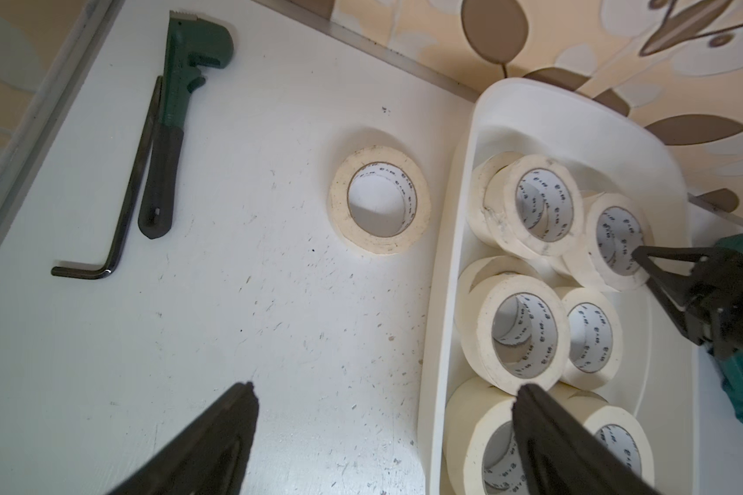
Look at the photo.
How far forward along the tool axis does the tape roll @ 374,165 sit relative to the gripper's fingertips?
26.3 cm.
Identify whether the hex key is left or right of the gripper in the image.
Left.
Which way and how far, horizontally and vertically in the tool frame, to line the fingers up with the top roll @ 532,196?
Right 18.8 cm, then down 4.3 cm.
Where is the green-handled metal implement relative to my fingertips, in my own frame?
Left 19.6 cm, then up 11.6 cm, then forward 29.7 cm.
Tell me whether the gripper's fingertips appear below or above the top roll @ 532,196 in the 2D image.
Below.
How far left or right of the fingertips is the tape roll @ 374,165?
Left 1.3 cm.
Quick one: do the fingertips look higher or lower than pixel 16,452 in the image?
Higher.
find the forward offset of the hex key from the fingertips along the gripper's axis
15.5 cm.
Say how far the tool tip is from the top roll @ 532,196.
35.1 cm.
